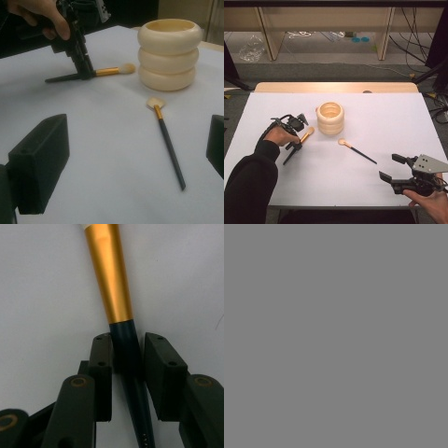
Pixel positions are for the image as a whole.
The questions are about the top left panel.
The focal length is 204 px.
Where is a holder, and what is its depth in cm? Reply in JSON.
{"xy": [169, 52], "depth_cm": 30.5}
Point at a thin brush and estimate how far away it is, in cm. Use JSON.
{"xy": [166, 140], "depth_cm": 25.1}
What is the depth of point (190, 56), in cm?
31.6
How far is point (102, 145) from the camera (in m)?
0.261
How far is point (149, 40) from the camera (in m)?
0.308
